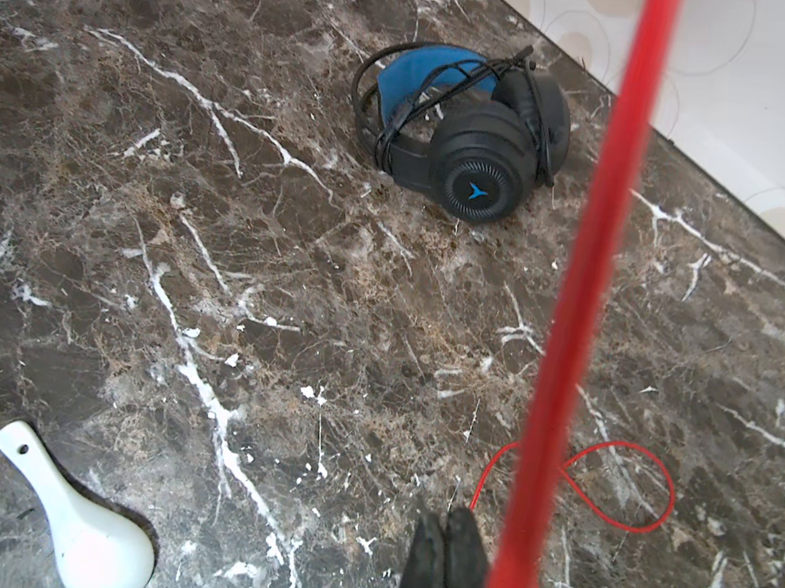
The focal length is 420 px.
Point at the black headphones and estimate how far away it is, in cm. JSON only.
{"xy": [495, 152], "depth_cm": 34.0}
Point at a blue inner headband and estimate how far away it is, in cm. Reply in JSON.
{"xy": [407, 71], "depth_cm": 44.0}
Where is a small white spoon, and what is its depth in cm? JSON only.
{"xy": [103, 548], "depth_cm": 25.6}
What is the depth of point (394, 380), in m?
0.344
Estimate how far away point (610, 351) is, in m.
0.389
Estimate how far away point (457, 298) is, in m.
0.384
